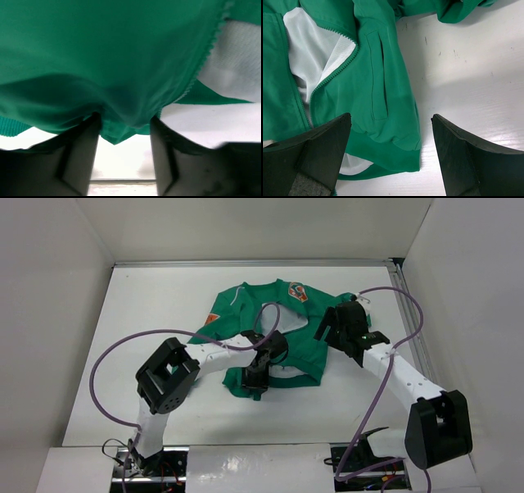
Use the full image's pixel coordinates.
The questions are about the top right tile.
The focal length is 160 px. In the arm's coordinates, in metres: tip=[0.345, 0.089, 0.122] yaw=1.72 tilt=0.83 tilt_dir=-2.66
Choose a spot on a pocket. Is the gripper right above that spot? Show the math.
Pocket: at (379, 78)
Spot straight below the gripper: (408, 107)
Error right in the image ≈ -0.039 m
Error up in the image ≈ 0.037 m
Image right, in the arm's axes = (cos(yaw), sin(yaw)) = (cos(1.72), sin(1.72)) = (-0.149, 0.989)
Image up, in the arm's axes = (-sin(yaw), cos(yaw)) = (-0.989, -0.149)
Move = error right × image right + error up × image up = -0.039 × (-0.149, 0.989) + 0.037 × (-0.989, -0.149) = (-0.031, -0.044) m
New position = tip + move = (0.345, 0.089) + (-0.031, -0.044) = (0.314, 0.045) m
Distance to move = √((-0.031)² + (-0.044)²) = 0.054 m
Lined up (within 0.02 m)? 0.054 ≥ 0.02, so no
